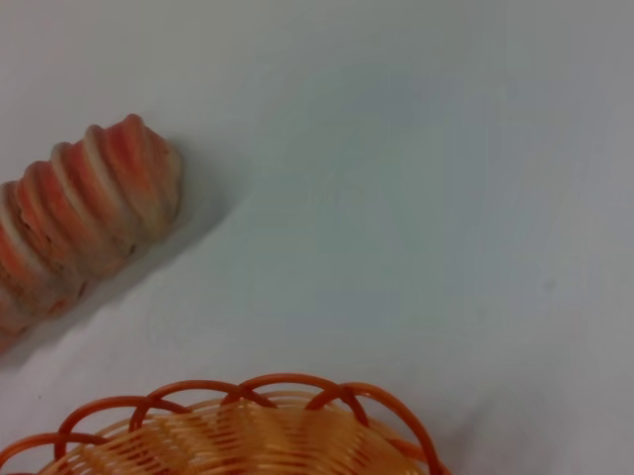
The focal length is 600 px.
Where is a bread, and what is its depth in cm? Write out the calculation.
Position in the image: (70, 213)
Edges: (27, 167), (106, 277)
Span in the image = √((106 - 27)² + (277 - 167)²) = 135 px
True span ≈ 6.0 cm
Distance = focal length × true span / span in the image = 600 × 6.0 / 135 = 26.7 cm
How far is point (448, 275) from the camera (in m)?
0.237
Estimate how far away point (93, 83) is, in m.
0.333
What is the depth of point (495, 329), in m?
0.225
